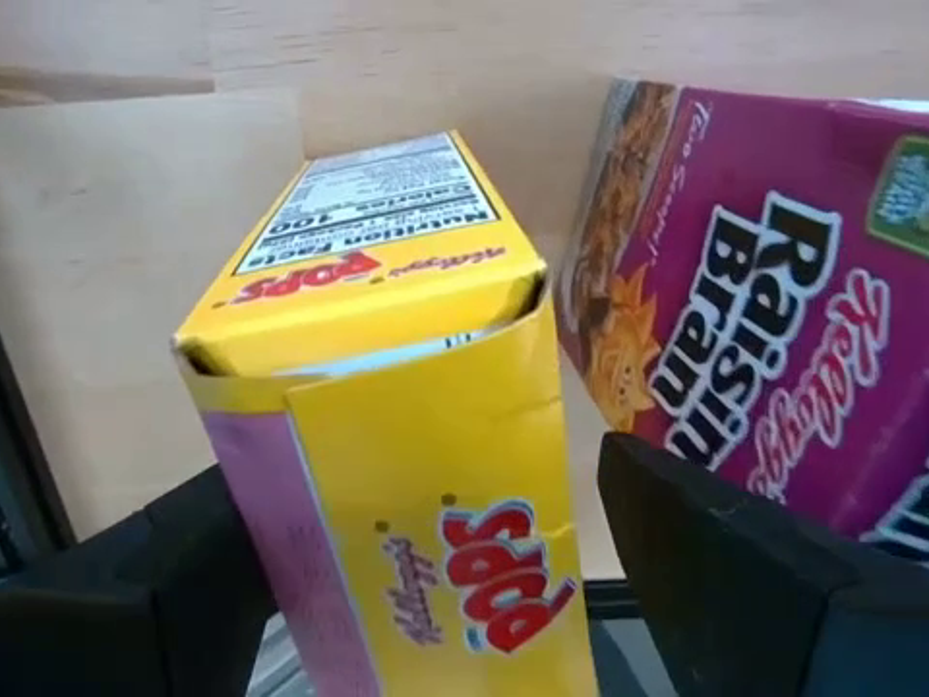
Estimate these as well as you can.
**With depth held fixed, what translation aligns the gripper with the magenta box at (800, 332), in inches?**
1.8 right; 1.1 up

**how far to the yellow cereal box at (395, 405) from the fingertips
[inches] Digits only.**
1.8

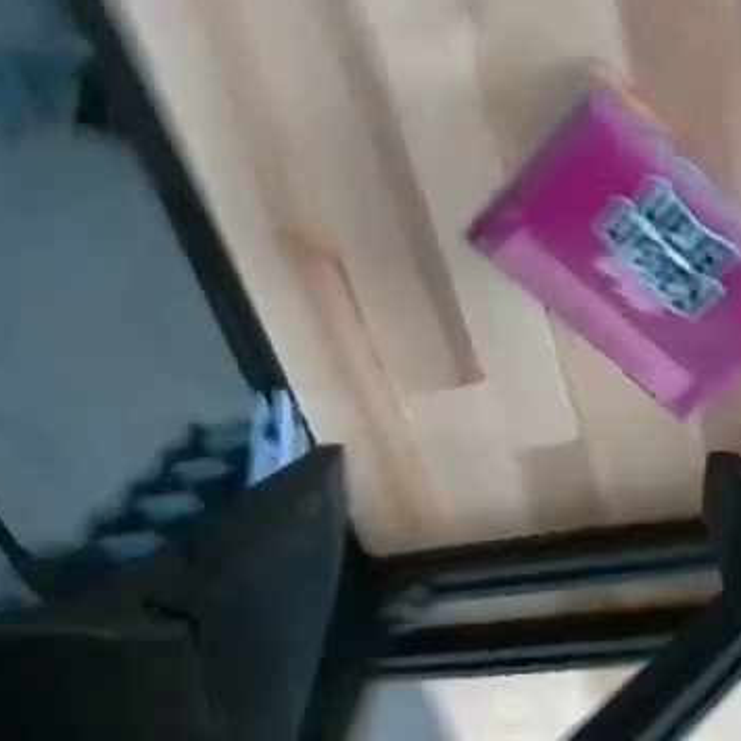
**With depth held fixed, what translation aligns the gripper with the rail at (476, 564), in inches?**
0.2 left; 6.2 down

